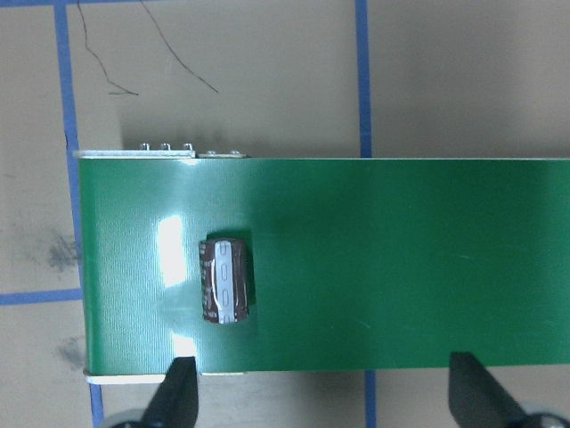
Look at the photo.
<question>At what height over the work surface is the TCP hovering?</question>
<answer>The tips are 7.8 inches up.</answer>
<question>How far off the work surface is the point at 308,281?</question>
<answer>Its height is 2.5 inches.</answer>
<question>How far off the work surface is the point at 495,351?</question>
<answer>It's 2.6 inches up.</answer>
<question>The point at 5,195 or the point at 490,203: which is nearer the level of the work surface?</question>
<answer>It's the point at 5,195.</answer>
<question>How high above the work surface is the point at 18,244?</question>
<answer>It's 0.0 inches up.</answer>
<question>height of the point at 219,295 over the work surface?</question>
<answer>Its height is 3.0 inches.</answer>
